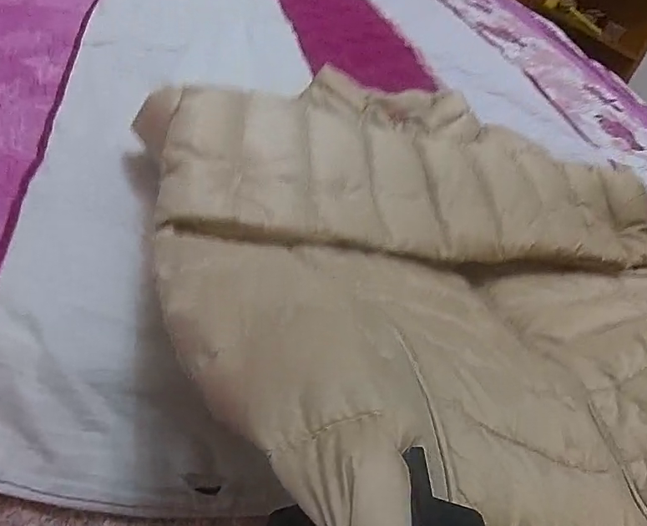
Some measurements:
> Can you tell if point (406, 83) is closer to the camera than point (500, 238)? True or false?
false
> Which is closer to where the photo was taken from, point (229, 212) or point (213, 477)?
Point (229, 212) is in front.
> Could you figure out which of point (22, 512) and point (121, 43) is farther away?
It would be point (121, 43).
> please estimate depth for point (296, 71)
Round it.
Around 23 in.
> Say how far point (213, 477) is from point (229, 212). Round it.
Roughly 6 in.
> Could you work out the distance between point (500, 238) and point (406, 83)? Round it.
~18 in
